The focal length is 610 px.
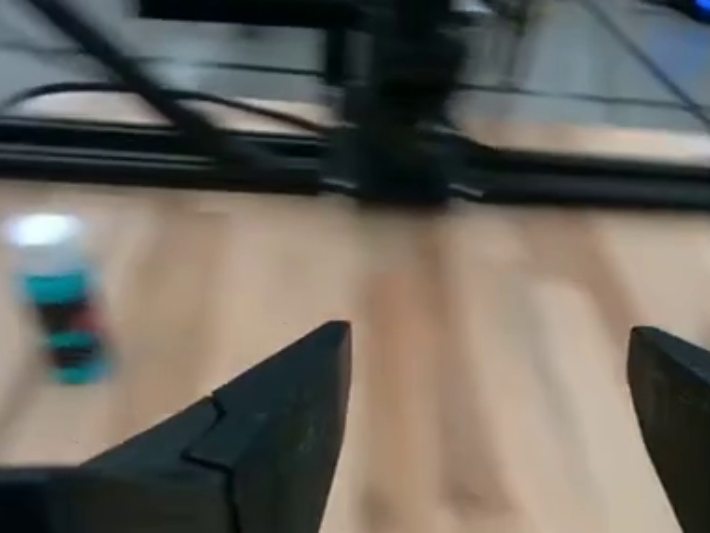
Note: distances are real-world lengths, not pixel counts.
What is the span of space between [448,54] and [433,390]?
0.254 metres

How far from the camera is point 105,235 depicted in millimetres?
481

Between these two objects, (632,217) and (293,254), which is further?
(632,217)

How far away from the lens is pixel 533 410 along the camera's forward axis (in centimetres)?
36.5

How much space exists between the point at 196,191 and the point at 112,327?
163 mm

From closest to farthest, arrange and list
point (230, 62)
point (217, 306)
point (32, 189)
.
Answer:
point (217, 306), point (32, 189), point (230, 62)

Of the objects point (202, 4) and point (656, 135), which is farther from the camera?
point (202, 4)

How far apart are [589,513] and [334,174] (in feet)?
1.093

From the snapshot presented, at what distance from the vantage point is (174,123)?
0.489 meters

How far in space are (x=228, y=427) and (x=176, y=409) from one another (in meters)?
0.311

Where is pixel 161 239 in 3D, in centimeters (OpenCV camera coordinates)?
(-14.4, -2.1, 48.1)

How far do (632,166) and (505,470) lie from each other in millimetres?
382

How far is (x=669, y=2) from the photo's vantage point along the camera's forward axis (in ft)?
13.759

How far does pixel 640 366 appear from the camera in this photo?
97 mm

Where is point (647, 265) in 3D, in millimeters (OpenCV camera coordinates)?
(246, 0, 482)

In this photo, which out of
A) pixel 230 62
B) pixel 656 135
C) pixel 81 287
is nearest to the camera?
pixel 81 287

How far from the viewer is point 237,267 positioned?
0.459 metres

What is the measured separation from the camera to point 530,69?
3257mm

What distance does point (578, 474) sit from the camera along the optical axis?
331 millimetres

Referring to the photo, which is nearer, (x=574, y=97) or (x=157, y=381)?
(x=157, y=381)

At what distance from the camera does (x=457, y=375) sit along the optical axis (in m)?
0.385

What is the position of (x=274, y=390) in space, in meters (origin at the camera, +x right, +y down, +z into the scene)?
(-0.010, 0.016, 0.079)

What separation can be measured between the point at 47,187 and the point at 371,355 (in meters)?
0.316
